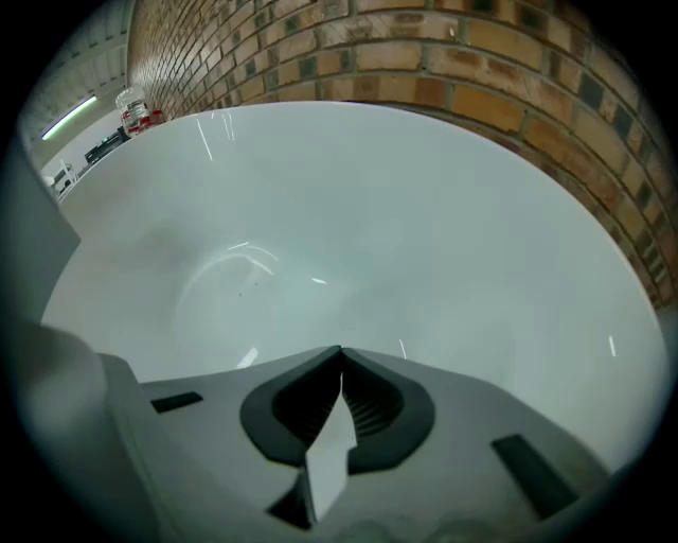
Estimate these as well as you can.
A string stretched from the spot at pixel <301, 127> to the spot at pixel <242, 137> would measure twenty-two centimetres.
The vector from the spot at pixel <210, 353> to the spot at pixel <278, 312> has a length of thirty centimetres.
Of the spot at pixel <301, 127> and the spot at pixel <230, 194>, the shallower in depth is the spot at pixel <301, 127>.
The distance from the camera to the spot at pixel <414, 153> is nineteen centimetres.
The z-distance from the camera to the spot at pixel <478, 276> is twenty-one centimetres.
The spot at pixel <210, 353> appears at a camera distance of forty-one centimetres.
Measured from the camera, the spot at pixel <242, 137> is thirty-two centimetres away.
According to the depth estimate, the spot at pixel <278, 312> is forty-four centimetres from the camera.
